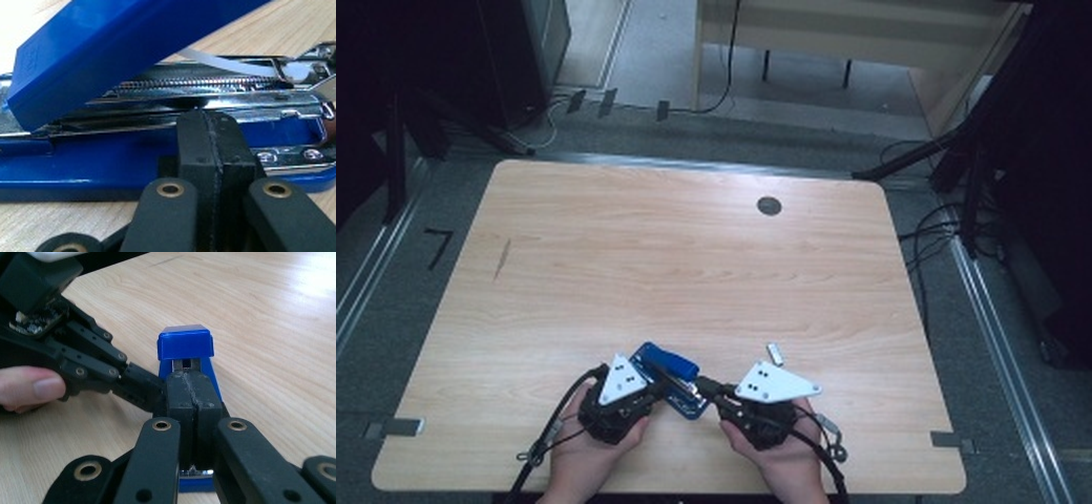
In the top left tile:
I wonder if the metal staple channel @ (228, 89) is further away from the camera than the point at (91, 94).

yes

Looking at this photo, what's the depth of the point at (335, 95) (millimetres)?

114 mm

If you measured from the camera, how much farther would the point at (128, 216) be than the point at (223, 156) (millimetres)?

45 mm

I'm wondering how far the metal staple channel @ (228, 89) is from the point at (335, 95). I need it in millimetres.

39 mm

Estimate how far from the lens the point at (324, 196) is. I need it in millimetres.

122 mm

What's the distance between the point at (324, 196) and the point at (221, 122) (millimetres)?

68 mm

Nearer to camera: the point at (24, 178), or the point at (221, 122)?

the point at (221, 122)

